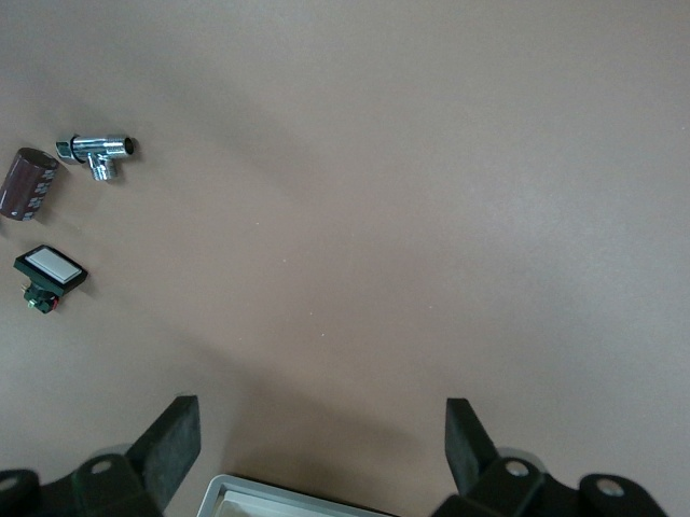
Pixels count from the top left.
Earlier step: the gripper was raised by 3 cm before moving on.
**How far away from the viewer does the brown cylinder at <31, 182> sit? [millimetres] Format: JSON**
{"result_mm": 361}

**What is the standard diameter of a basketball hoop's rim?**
18 inches (about 46 cm)

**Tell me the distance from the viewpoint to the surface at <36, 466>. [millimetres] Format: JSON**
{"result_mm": 503}

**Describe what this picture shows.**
A robot gripper's black fingers are over a plain beige-grey surface with a few small hardware parts on the left and the edge of a pale tray-like object at the bottom.

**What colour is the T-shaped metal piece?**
Shiny silver

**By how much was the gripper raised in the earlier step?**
It was raised by 3 cm.

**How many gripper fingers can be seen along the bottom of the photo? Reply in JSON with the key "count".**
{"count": 2}

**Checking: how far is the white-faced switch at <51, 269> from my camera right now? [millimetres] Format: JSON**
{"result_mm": 386}

